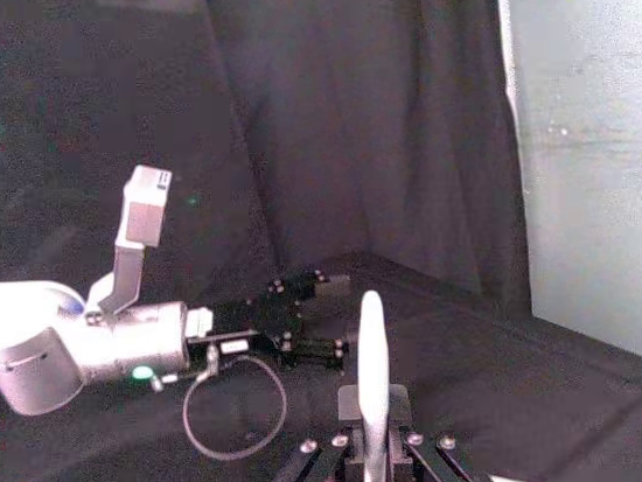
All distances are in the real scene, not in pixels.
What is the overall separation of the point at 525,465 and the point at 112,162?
714 millimetres

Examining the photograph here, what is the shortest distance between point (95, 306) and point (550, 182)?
2.554ft

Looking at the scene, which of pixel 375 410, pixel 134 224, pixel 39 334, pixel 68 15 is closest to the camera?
pixel 375 410

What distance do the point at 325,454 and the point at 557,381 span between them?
1.263ft

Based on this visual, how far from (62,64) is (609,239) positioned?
926 millimetres

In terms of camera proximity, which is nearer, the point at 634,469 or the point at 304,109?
the point at 634,469

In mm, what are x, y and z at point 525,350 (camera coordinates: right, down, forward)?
(221, 119, 488)

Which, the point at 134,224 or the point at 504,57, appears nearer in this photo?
the point at 134,224

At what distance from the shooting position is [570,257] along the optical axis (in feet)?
2.752

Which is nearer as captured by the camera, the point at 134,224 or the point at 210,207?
the point at 134,224

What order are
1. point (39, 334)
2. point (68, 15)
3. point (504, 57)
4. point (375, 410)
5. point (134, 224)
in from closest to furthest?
point (375, 410)
point (134, 224)
point (39, 334)
point (68, 15)
point (504, 57)

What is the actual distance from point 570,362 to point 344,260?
499mm

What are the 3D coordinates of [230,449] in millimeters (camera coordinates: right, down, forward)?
(-85, 197, 441)

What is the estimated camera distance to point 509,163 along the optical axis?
2.790 feet

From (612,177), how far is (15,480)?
88.0cm

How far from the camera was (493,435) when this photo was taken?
0.388 m

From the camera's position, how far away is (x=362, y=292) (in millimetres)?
731

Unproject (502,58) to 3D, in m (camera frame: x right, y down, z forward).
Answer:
(0.335, -0.336, 0.821)

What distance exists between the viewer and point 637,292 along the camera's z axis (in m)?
0.737

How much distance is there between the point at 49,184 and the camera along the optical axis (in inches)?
29.19

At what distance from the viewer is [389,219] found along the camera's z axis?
3.043ft

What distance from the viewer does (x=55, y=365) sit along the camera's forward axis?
14.46 inches

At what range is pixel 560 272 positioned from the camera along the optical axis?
0.867 meters
